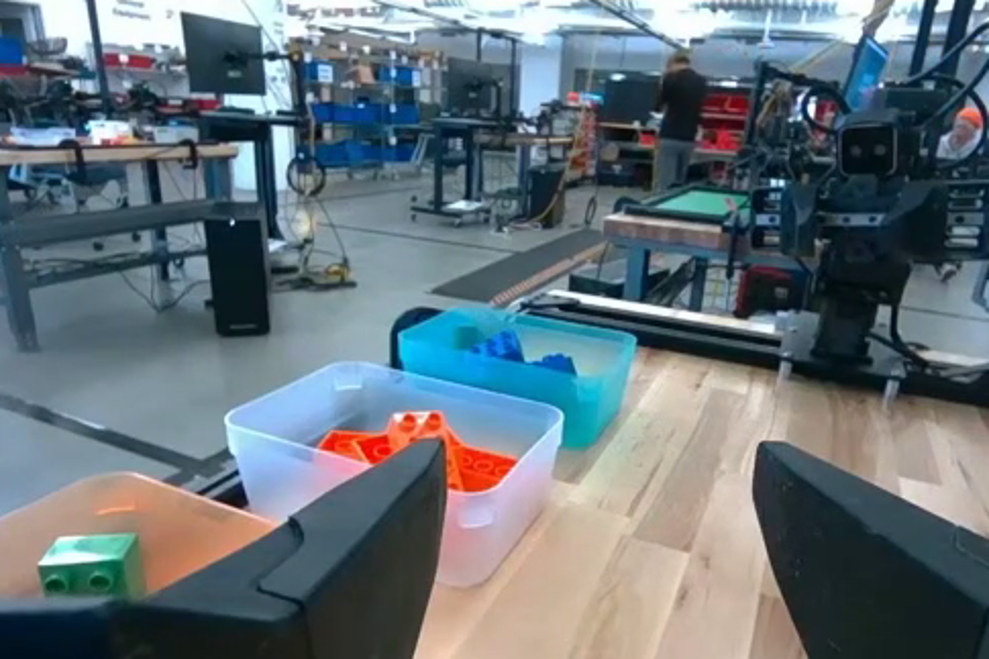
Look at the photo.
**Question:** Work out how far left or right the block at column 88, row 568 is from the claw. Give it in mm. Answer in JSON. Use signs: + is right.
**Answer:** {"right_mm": -199}

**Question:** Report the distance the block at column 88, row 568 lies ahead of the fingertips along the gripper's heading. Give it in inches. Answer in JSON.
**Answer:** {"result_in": 4.8}

